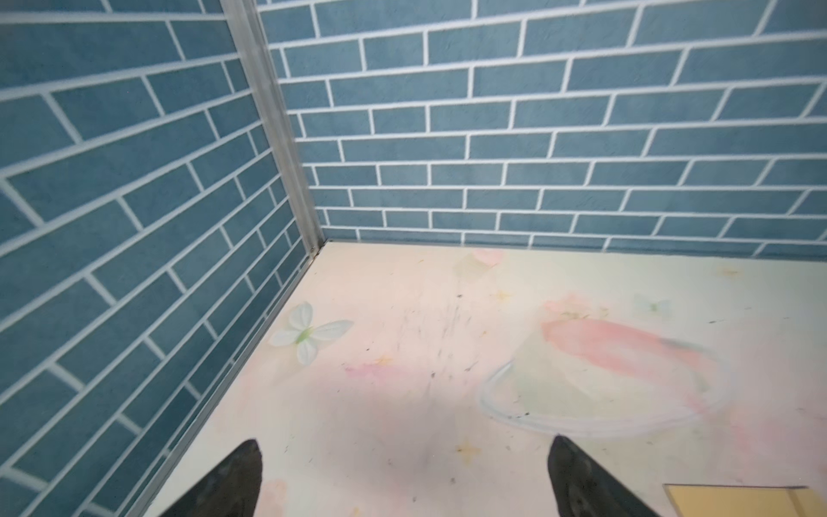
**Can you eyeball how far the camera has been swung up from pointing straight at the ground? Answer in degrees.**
55

